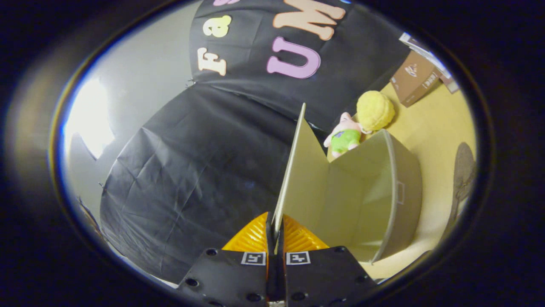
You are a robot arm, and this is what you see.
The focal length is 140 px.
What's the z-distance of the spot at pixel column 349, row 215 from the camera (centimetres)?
I'd estimate 29.7 centimeters.
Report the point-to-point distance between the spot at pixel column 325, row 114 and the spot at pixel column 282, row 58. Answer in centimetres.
Estimated: 52.1 centimeters.
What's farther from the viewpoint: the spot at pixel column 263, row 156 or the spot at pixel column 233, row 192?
The spot at pixel column 263, row 156, I'd say.
